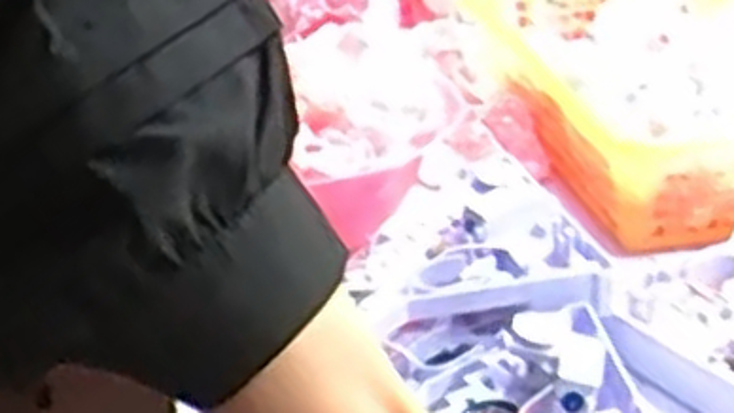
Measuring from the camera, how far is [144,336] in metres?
0.357

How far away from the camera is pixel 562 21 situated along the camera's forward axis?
95.6 centimetres

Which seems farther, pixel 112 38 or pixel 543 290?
pixel 543 290

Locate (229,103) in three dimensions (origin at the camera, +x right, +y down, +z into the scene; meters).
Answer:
(-0.040, -0.030, 0.365)

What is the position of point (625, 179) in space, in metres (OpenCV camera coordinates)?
(0.147, -0.015, 0.698)

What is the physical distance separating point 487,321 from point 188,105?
0.966 feet

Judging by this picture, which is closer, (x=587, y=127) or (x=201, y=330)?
(x=201, y=330)

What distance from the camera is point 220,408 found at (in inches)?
14.40

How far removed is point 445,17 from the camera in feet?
3.291

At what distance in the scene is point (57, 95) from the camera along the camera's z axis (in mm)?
345

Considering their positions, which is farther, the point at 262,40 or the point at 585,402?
the point at 585,402

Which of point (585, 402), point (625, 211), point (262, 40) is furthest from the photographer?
point (625, 211)

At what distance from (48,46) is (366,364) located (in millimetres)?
128

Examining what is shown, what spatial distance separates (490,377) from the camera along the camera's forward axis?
0.568 metres

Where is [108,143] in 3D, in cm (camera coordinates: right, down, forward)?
(-7.1, -1.8, 34.9)

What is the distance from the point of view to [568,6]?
37.65 inches

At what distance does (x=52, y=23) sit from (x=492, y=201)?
1.132 ft

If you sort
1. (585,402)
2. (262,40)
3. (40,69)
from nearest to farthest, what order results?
(40,69), (262,40), (585,402)

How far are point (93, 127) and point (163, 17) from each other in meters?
0.040

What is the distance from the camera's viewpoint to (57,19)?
1.132ft

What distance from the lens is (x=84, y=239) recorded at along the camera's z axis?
1.150ft

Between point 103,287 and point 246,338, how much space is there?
4.3 centimetres

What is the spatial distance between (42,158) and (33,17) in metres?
0.038
